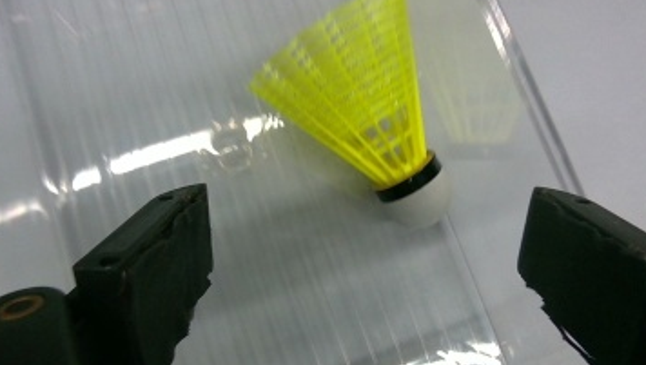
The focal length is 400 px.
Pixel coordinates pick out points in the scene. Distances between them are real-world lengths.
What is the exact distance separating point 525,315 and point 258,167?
0.429 feet

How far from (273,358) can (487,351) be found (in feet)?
0.292

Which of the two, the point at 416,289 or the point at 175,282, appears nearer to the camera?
the point at 175,282

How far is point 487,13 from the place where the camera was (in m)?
0.192

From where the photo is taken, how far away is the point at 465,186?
174 mm

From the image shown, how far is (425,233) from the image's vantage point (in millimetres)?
169

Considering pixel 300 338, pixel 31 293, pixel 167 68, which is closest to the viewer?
pixel 31 293

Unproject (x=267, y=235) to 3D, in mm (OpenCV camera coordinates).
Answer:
(-23, 22, 165)

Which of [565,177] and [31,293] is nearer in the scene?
[31,293]

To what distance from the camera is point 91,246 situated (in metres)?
0.162

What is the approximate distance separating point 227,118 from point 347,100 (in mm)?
58

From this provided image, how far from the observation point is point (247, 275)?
0.162 meters

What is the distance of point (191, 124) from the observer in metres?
0.174

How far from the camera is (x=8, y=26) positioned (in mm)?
179

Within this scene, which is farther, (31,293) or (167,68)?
(167,68)

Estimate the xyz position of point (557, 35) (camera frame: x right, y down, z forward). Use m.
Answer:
(0.115, -0.072, 0.192)

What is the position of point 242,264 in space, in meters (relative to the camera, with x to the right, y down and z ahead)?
(-0.033, 0.034, 0.163)

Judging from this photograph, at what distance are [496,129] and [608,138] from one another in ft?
0.181

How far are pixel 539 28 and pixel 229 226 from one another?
175 millimetres

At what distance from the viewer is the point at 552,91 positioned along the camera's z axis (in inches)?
7.31

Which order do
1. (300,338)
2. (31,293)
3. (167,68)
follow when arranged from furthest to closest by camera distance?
(167,68)
(300,338)
(31,293)

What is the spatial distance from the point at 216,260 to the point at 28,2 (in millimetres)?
146

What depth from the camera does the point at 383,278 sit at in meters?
0.164
